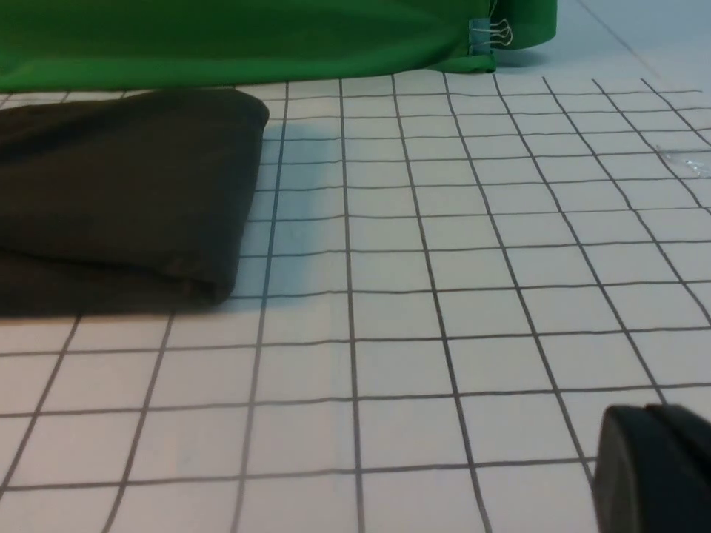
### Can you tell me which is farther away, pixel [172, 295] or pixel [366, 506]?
Pixel [172, 295].

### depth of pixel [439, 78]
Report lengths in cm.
Roughly 66 centimetres.

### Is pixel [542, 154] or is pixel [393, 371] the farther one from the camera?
Pixel [542, 154].

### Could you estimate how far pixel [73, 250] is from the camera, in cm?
Roughly 37 centimetres.

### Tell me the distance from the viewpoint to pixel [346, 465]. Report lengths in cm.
Roughly 29 centimetres.

